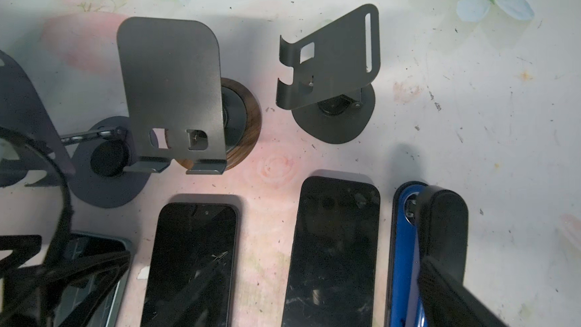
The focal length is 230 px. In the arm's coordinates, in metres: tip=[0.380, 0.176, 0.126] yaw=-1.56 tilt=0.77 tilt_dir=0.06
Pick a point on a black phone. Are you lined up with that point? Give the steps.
Black phone: pixel (187, 301)
Going straight down, the gripper lands at: (321, 242)
Error right in the picture: about -0.040 m
Error up in the picture: about -0.004 m
Picture right, in the arm's axes = (cos(yaw), sin(yaw)) = (cos(-1.56), sin(-1.56)) = (0.011, -1.000)
Picture up, in the arm's axes = (-sin(yaw), cos(yaw)) = (1.000, 0.011)
Move = error right * picture right + error up * picture up = -0.040 * (0.011, -1.000) + (-0.004) * (1.000, 0.011) = (-0.004, 0.040) m
New position = tip + move = (0.380, 0.176) + (-0.004, 0.040) = (0.376, 0.216) m
Distance to move = sqrt((-0.004)^2 + 0.040^2) = 0.040 m
Lined up (within 0.02 m)? 0.040 >= 0.02, so no
